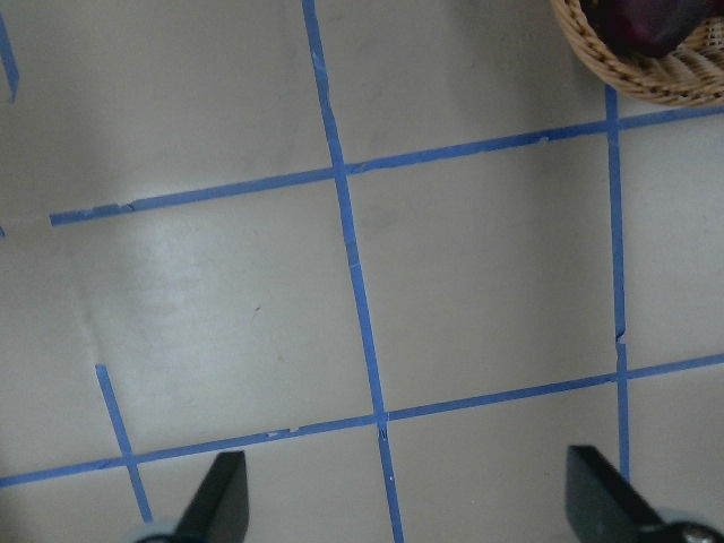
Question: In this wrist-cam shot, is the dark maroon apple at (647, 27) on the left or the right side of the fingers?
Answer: Going by the photo, right.

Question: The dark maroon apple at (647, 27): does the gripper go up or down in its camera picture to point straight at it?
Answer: The gripper should go up.

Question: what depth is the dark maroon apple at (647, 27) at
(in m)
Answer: The dark maroon apple at (647, 27) sits about 0.374 m away.

